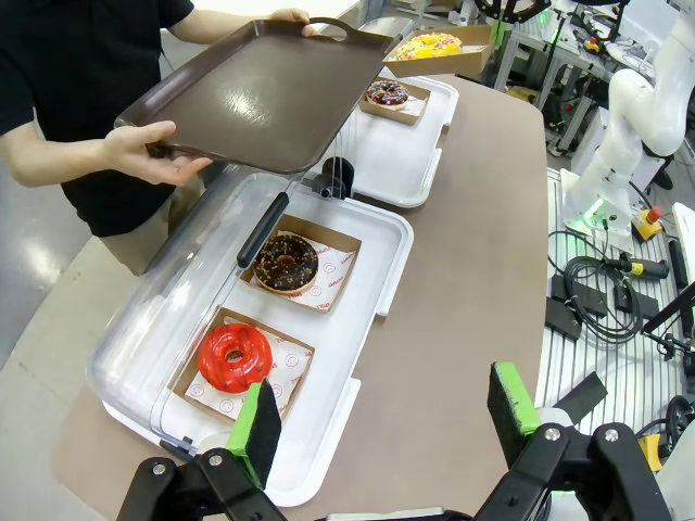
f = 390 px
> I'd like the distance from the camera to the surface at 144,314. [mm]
The camera is 337 millimetres from the surface at 144,314.
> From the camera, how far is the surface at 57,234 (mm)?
About 1587 millimetres from the camera.
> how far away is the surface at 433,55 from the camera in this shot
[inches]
About 18.0 inches.
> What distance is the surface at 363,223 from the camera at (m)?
It's about 0.624 metres away.
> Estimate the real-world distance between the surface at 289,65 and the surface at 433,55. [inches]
Roughly 8.6 inches.
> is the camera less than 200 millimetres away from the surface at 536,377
no
